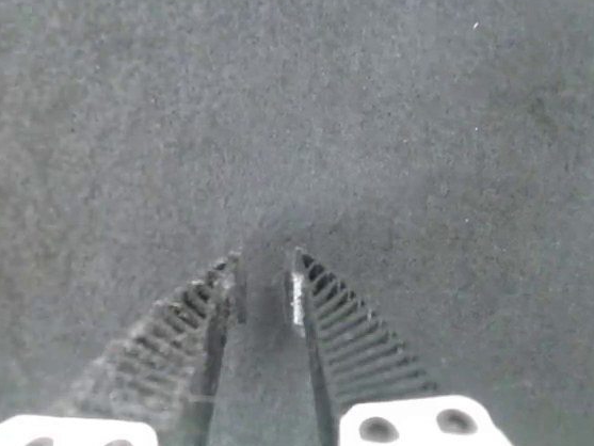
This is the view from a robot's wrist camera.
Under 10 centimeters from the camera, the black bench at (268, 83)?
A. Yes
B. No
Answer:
B. No
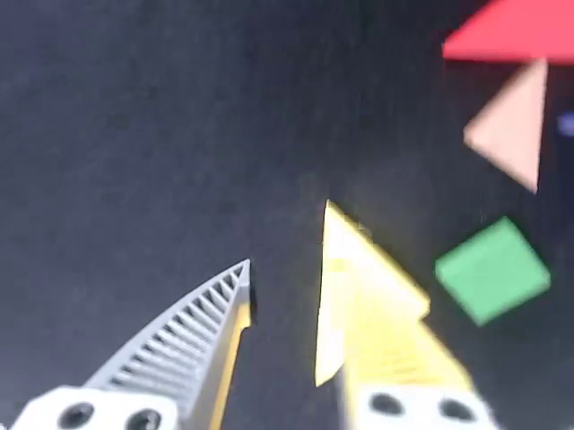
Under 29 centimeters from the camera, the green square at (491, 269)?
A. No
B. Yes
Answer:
B. Yes
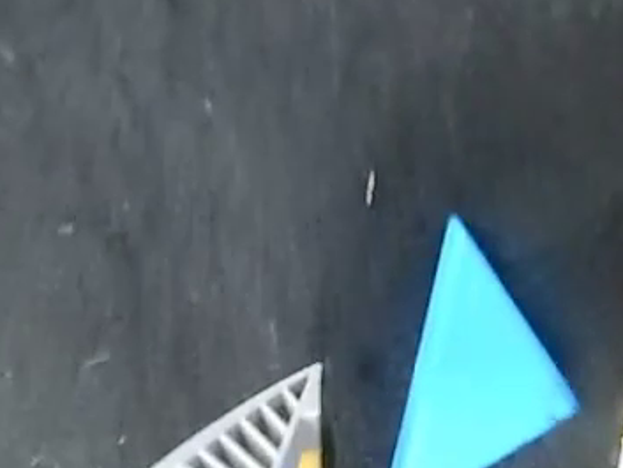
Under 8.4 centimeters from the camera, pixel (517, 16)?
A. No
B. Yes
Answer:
A. No
